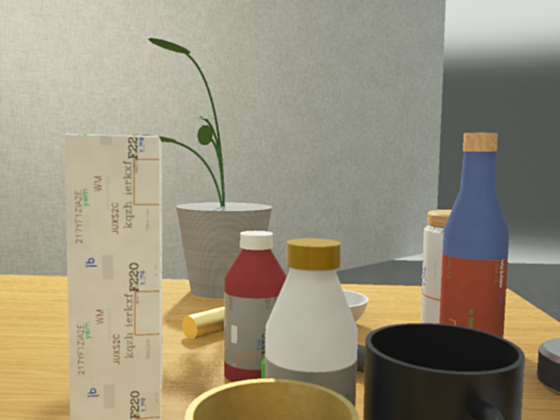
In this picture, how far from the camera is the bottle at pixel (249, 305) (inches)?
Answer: about 19.5 inches
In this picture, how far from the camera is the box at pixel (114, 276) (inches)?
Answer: about 13.9 inches
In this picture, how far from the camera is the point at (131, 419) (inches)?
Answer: about 14.3 inches
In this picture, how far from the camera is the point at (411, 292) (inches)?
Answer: about 34.1 inches
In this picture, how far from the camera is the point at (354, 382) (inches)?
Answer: about 12.0 inches
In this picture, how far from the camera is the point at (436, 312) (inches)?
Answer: about 23.7 inches
